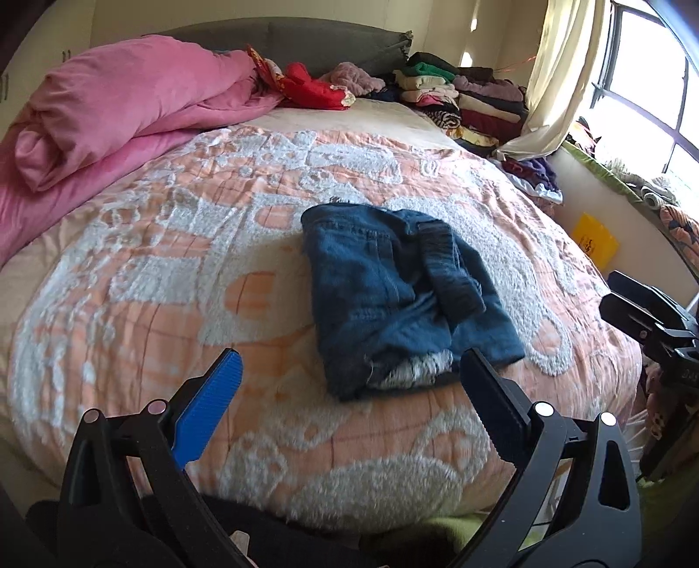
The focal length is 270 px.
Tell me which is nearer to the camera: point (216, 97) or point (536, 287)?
point (536, 287)

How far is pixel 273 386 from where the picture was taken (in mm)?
188

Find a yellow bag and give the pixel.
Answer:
(594, 238)

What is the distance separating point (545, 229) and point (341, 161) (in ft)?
1.48

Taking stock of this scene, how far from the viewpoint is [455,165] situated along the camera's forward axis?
60.2cm

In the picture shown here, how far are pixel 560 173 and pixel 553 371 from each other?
1.85 metres

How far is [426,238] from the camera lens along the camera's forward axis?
0.24 m

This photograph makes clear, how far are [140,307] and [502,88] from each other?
7.215 feet

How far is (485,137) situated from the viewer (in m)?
1.47

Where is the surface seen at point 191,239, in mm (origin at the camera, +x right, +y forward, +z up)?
(-182, 271, 45)

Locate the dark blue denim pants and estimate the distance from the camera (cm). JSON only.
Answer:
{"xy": [393, 292], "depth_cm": 19.5}

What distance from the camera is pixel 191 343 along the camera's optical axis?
190 millimetres

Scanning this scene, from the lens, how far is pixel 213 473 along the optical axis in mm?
141

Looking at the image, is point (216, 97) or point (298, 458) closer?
point (298, 458)

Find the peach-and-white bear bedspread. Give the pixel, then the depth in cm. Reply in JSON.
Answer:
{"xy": [153, 279], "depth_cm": 22.1}

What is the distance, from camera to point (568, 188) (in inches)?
50.40

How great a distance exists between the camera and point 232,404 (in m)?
0.17

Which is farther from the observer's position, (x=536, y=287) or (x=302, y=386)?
(x=536, y=287)

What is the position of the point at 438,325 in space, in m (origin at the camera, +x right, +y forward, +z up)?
(0.066, 0.189, -0.034)

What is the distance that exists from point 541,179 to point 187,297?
1751mm
